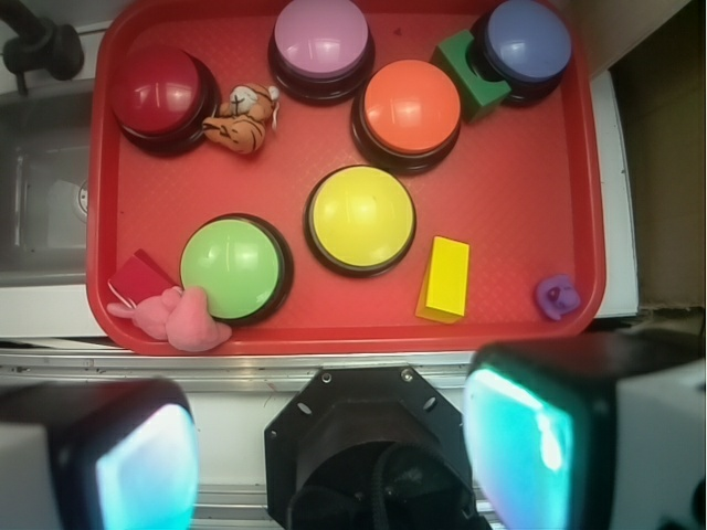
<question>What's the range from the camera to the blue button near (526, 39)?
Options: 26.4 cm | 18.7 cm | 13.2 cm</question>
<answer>26.4 cm</answer>
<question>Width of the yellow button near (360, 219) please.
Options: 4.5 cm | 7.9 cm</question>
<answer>7.9 cm</answer>
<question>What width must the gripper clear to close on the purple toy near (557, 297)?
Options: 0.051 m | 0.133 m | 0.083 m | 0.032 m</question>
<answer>0.032 m</answer>
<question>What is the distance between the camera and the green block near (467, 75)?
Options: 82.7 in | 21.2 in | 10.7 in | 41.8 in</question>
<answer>10.7 in</answer>
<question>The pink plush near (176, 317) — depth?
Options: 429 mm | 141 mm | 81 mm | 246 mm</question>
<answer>246 mm</answer>
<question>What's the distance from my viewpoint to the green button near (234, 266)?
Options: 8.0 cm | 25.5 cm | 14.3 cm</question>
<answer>25.5 cm</answer>
